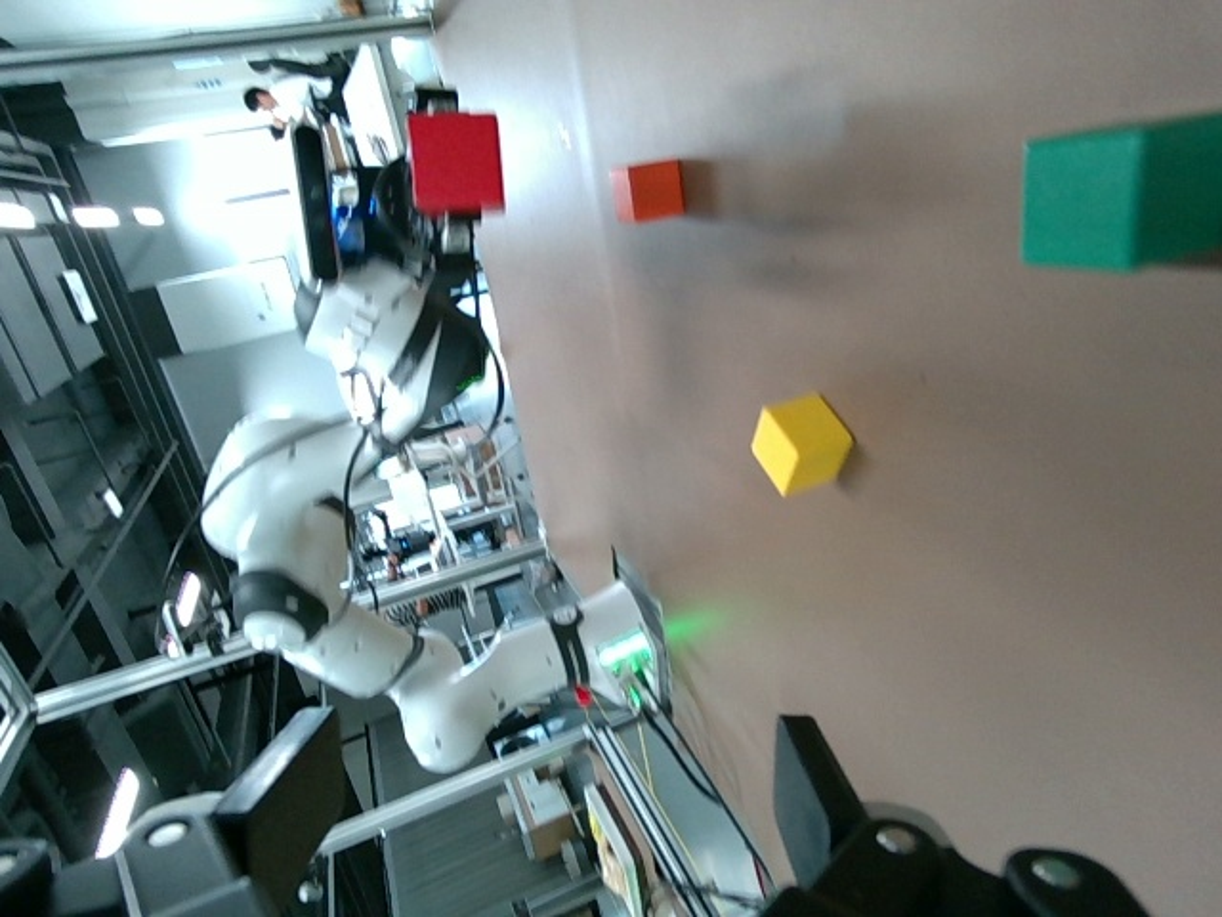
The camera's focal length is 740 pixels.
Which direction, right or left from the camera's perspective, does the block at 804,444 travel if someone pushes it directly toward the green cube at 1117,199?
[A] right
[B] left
[A]
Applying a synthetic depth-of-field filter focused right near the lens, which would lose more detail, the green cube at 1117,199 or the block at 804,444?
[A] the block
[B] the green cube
[A]
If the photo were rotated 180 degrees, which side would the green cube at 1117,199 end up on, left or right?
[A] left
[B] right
[A]
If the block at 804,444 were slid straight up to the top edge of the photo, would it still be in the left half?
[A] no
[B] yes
[A]
